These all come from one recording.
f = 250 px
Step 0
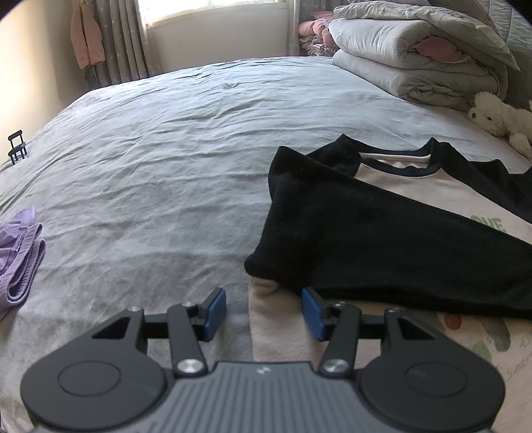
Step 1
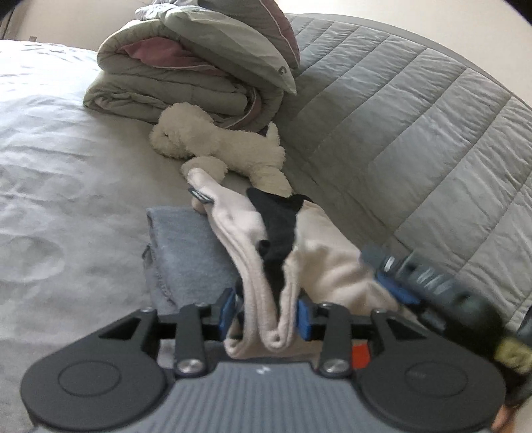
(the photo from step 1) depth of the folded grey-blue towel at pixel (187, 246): 212mm
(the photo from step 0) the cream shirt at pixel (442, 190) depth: 232mm
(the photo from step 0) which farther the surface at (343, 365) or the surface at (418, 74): the surface at (418, 74)
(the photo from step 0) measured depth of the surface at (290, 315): 148mm
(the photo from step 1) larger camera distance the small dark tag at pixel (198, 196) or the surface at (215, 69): the surface at (215, 69)
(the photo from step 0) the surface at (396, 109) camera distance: 426mm
